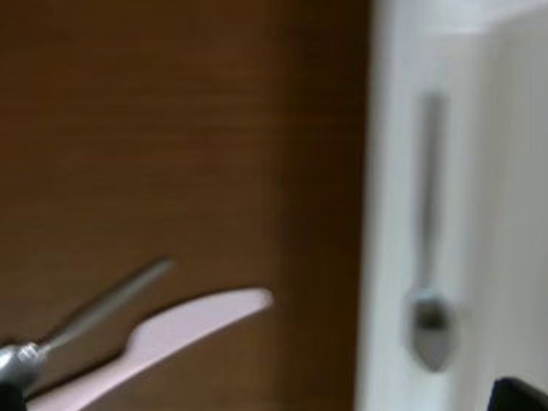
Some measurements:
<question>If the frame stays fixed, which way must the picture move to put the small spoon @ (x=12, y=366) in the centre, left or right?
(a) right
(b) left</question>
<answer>(a) right</answer>
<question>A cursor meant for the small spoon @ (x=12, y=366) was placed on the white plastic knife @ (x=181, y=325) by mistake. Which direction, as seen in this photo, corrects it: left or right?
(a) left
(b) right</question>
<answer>(a) left</answer>
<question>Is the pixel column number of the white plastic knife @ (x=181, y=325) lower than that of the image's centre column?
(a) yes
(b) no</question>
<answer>(a) yes</answer>
